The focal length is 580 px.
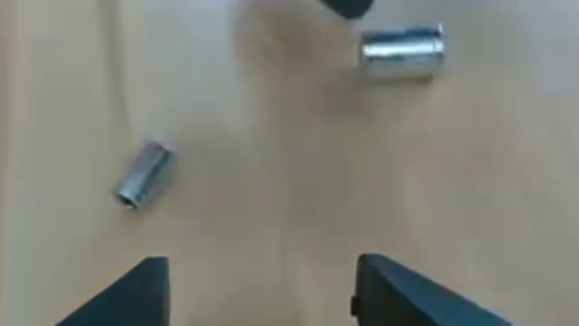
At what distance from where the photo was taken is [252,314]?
0.528ft

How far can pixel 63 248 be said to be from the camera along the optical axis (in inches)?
6.95

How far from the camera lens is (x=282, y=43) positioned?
21.9 cm

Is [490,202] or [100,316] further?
[490,202]

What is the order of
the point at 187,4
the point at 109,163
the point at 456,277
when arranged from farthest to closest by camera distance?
the point at 187,4, the point at 109,163, the point at 456,277

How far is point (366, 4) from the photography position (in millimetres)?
141

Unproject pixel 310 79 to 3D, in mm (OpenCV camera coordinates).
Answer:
(7, -30, 208)

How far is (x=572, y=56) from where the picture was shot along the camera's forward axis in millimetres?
204

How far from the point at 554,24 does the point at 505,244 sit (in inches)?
3.55

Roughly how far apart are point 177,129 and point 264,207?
0.148ft

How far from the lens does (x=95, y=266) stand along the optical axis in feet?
0.56

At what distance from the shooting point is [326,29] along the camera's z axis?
0.22m

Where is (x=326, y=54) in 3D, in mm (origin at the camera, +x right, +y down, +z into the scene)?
(13, -39, 214)

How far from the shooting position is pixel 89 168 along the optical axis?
19.4 cm

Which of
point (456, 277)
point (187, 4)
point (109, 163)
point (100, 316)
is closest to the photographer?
point (100, 316)

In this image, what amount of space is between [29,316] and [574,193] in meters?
0.16

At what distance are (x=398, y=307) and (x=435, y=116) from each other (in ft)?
0.39

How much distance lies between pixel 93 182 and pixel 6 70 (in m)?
0.07

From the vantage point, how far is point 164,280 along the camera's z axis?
0.09 meters

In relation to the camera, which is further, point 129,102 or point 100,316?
point 129,102

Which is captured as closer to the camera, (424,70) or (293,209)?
(293,209)

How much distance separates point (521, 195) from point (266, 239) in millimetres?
76

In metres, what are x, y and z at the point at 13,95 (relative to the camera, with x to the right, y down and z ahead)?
(-0.107, -0.026, 0.216)
